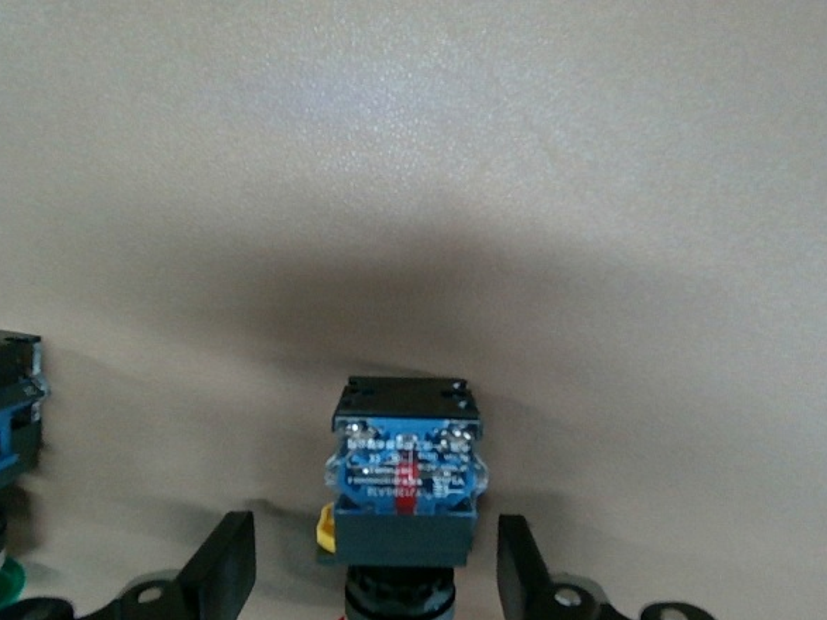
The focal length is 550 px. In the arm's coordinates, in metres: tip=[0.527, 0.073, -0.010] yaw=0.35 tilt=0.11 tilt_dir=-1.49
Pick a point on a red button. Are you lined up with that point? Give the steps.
Red button: pixel (402, 536)
Spot straight below the gripper: (380, 538)
Error right in the image ≈ 0.008 m
Error up in the image ≈ 0.022 m
Image right, in the arm's axes = (cos(yaw), sin(yaw)) = (cos(0.35), sin(0.35)) = (0.939, 0.343)
Image up, in the arm's axes = (-sin(yaw), cos(yaw)) = (-0.343, 0.939)
Move = error right · image right + error up · image up = 0.008 · (0.939, 0.343) + 0.022 · (-0.343, 0.939) = (0.000, 0.023) m
Target = tip + move = (0.527, 0.073) + (0.000, 0.023) = (0.527, 0.096) m
Length of the move = √(0.000² + 0.023²) = 0.023 m
Lined up (within 0.02 m)? 0.023 ≥ 0.02, so no
